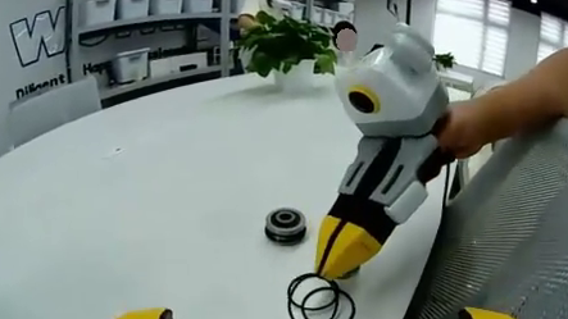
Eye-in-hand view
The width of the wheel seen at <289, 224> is 1.7 inches.
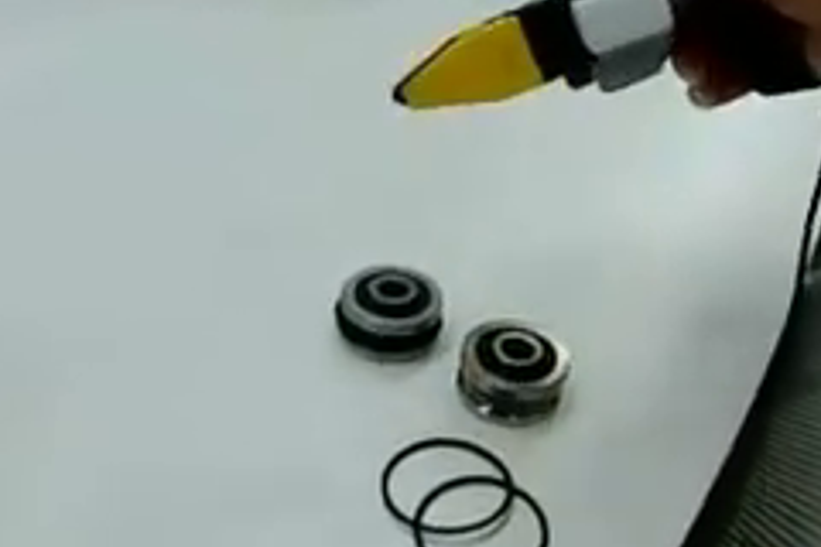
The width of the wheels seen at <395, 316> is 1.7 inches.
